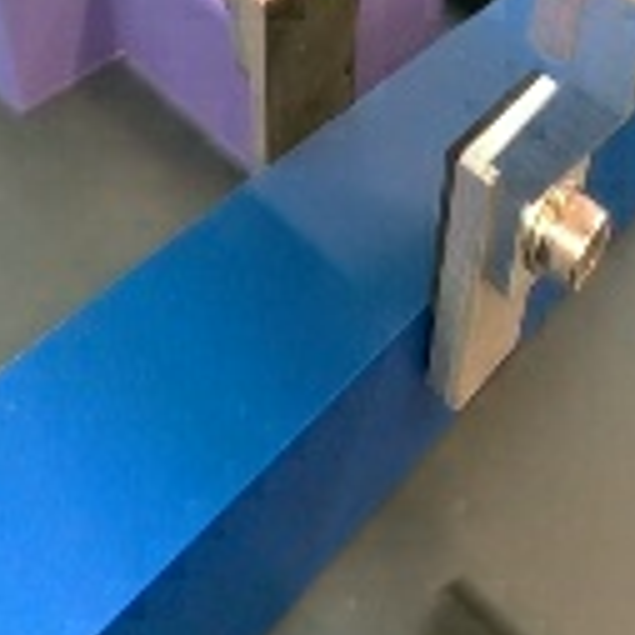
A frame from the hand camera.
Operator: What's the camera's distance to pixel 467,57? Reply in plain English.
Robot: Estimated at 190 millimetres.
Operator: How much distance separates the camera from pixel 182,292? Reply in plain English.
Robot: Estimated at 143 millimetres.
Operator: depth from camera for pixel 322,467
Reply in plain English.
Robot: It's 141 millimetres away.
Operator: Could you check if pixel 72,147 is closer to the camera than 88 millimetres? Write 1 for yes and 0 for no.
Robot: 0
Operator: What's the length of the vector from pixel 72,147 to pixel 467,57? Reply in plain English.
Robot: Just about 101 millimetres.
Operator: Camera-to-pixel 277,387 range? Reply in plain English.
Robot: Close to 133 millimetres.
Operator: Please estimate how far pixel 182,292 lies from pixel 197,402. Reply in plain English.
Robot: They're about 19 millimetres apart.
